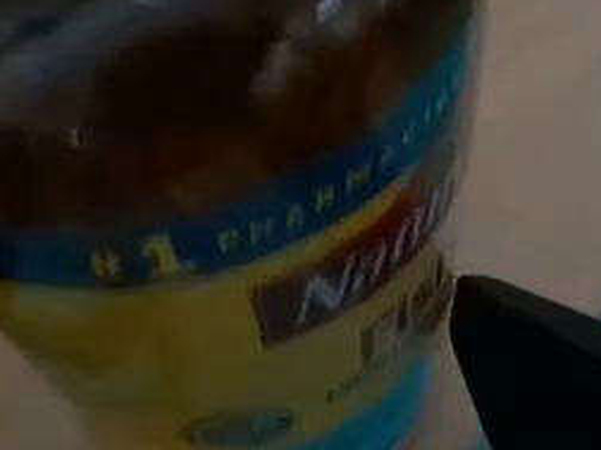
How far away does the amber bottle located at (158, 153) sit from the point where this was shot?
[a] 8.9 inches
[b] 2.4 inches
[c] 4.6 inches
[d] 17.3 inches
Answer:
b
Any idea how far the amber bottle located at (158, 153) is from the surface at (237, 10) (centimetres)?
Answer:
1.3 centimetres
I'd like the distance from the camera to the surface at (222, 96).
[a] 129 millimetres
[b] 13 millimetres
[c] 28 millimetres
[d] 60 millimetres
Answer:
d
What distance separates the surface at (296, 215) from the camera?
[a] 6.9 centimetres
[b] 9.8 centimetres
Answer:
a
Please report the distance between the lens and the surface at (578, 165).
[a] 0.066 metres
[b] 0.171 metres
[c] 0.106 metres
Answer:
b
